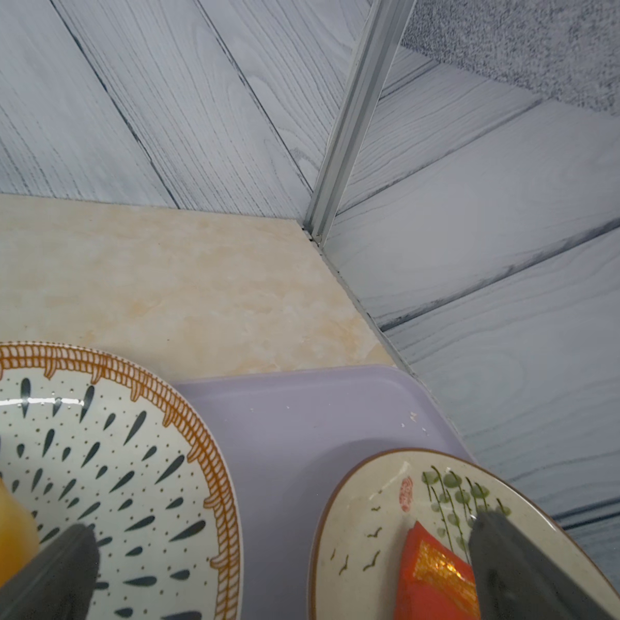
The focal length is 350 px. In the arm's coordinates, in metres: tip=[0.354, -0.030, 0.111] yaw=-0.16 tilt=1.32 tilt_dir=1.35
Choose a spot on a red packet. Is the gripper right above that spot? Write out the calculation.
Red packet: at (431, 582)
Where the gripper would land: (236, 603)
Error right in the image ≈ 0.098 m
Error up in the image ≈ 0.016 m
Image right, in the arm's axes = (cos(yaw), sin(yaw)) = (cos(-0.16), sin(-0.16)) = (0.987, -0.159)
Image up, in the arm's axes = (-sin(yaw), cos(yaw)) = (0.159, 0.987)
Move = error right × image right + error up × image up = 0.098 × (0.987, -0.159) + 0.016 × (0.159, 0.987) = (0.099, 0.000) m
Goal = tip + move = (0.354, -0.030) + (0.099, 0.000) = (0.453, -0.030) m
Length of the move = √(0.099² + 0.000²) = 0.099 m
Lined up (within 0.02 m)? 0.099 ≥ 0.02, so no
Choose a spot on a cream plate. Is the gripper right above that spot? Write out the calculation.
Cream plate: at (360, 518)
Where the gripper would land: (236, 603)
Error right in the image ≈ 0.071 m
Error up in the image ≈ 0.045 m
Image right, in the arm's axes = (cos(yaw), sin(yaw)) = (cos(-0.16), sin(-0.16)) = (0.987, -0.159)
Image up, in the arm's axes = (-sin(yaw), cos(yaw)) = (0.159, 0.987)
Move = error right × image right + error up × image up = 0.071 × (0.987, -0.159) + 0.045 × (0.159, 0.987) = (0.077, 0.033) m
Goal = tip + move = (0.354, -0.030) + (0.077, 0.033) = (0.431, 0.003) m
Length of the move = √(0.077² + 0.033²) = 0.084 m
Lined up (within 0.02 m)? 0.084 ≥ 0.02, so no
